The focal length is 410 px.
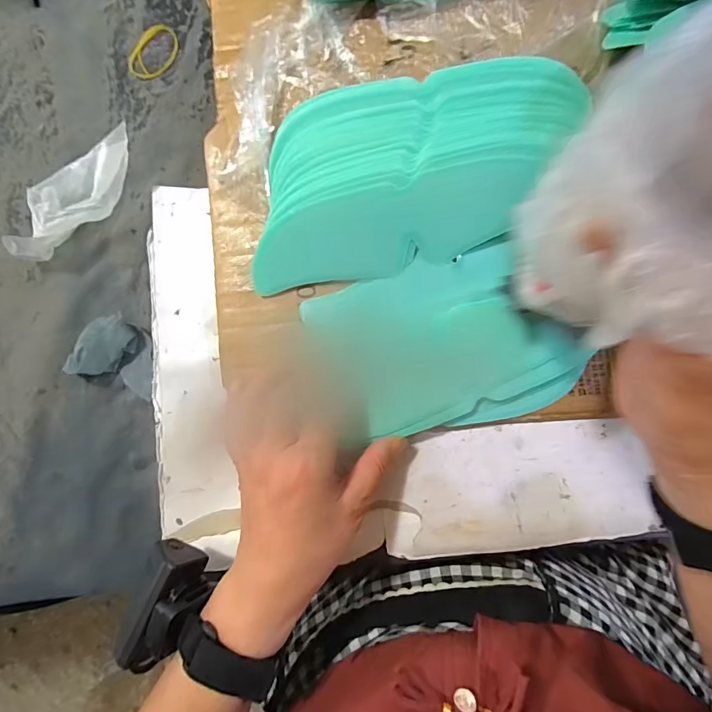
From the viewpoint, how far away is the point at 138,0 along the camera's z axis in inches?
13.39

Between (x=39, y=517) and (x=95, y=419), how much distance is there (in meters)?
0.087

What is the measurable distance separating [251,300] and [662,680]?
1.228ft

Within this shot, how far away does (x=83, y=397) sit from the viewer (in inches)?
12.90

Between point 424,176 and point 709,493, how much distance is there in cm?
23.4

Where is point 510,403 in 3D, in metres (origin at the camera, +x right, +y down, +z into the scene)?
(0.112, 0.034, 0.301)

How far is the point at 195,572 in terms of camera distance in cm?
27.7

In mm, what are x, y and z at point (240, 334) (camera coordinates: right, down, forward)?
(-88, -16, 316)

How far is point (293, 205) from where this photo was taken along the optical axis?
11.52 inches

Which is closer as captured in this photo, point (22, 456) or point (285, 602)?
point (285, 602)

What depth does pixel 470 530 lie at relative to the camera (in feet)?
0.998

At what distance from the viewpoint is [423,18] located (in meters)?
0.325

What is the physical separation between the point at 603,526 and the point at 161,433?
336mm

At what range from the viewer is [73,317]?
1.084 ft

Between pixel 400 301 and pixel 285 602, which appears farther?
pixel 400 301

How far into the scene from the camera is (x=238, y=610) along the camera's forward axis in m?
0.246

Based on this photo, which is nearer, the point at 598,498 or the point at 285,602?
the point at 285,602

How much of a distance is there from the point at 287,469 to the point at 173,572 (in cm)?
9.8

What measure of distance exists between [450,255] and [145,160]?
0.851 ft

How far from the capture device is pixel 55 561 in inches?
12.98

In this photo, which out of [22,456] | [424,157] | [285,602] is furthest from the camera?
[22,456]

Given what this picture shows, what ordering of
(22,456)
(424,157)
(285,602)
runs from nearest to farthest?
(285,602), (424,157), (22,456)

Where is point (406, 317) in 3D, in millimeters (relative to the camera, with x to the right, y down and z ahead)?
(38, -29, 310)
